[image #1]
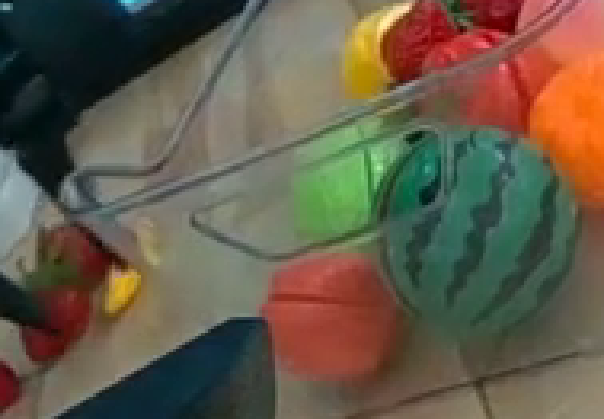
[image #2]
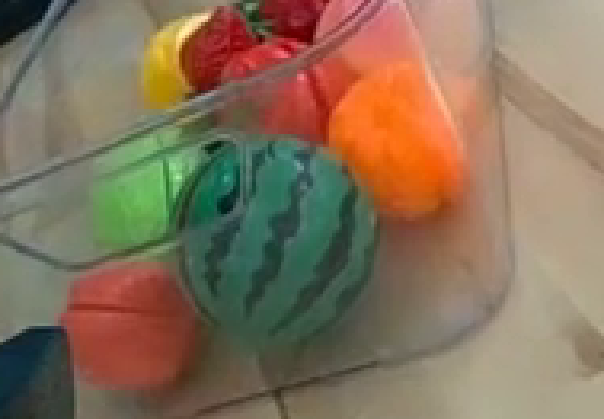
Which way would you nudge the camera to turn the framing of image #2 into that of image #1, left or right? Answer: left
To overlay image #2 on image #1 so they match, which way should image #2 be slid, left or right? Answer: right
